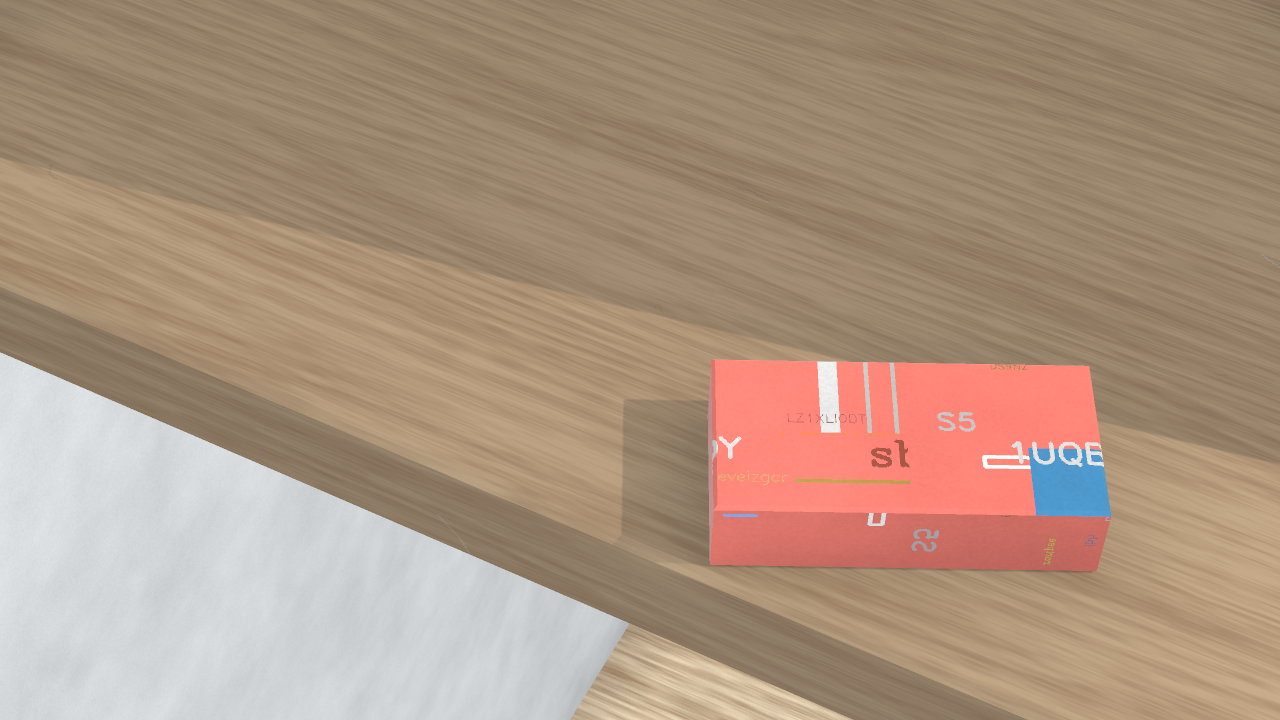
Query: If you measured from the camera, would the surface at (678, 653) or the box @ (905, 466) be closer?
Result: Pretty sure it's the box @ (905, 466).
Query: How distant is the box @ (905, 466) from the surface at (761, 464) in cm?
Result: Straight line: 2.9 centimeters.
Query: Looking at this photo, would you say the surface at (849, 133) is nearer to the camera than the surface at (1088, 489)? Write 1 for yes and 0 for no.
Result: 0
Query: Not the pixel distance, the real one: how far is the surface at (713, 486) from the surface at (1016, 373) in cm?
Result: Estimated: 7.1 centimeters.
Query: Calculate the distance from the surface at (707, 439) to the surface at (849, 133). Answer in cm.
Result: Somewhere around 10.2 centimeters.
